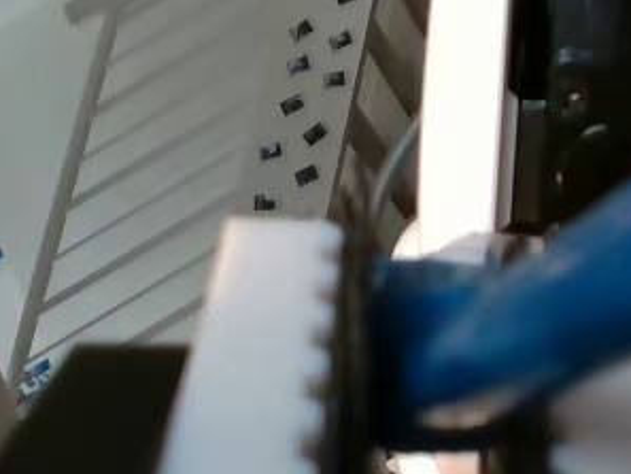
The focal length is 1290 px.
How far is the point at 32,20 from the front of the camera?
3910 mm

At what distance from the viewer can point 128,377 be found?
0.094 metres

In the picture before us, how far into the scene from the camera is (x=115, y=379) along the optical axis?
93 mm

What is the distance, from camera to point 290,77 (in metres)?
3.641

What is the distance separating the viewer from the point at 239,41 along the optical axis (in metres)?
3.723

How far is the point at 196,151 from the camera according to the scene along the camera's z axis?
3746 millimetres

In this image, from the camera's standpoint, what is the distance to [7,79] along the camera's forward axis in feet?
12.941

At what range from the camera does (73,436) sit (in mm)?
87

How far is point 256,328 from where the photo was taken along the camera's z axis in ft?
0.315
